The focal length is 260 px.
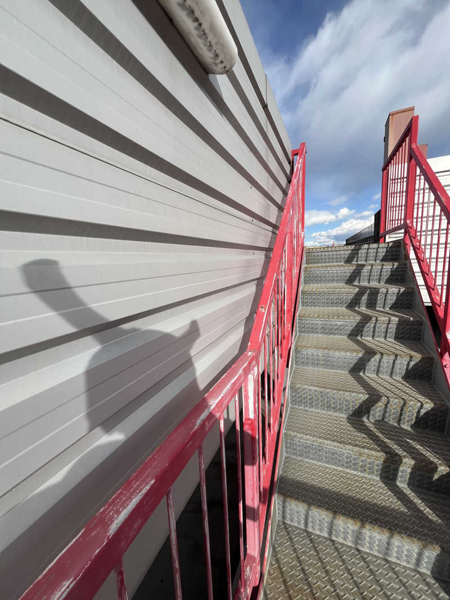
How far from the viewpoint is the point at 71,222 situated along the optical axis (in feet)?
2.73

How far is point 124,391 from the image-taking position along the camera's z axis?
1.04m

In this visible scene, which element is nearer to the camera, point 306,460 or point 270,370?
point 270,370

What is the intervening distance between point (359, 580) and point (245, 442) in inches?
46.8

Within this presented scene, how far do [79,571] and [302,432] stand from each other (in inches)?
78.5

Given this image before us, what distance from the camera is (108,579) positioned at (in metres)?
1.00

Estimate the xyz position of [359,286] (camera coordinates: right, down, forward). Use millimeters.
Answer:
(1614, -162, 3115)

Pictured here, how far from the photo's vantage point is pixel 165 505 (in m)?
1.33

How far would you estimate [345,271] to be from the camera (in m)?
3.29

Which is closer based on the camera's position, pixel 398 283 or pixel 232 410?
pixel 232 410

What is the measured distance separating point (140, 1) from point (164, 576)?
2.55m

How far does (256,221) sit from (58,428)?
2.39 m

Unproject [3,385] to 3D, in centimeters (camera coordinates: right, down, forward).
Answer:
(-57, 22, 66)

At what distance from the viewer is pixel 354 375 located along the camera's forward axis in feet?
8.02

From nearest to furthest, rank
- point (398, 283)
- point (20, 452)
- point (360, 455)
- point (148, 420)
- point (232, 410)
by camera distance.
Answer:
point (20, 452)
point (148, 420)
point (360, 455)
point (232, 410)
point (398, 283)

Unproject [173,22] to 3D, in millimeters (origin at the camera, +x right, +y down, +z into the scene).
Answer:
(-232, -1254, 1169)

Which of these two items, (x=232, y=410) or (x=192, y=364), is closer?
(x=192, y=364)

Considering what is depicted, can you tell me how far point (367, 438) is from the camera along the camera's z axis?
199 cm

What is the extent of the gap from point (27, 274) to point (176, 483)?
132cm

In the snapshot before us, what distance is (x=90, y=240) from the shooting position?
0.90 m

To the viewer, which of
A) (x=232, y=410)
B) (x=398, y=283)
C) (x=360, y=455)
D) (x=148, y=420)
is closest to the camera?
(x=148, y=420)

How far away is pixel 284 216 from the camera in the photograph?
6.78 feet

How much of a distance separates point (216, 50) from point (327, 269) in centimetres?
264
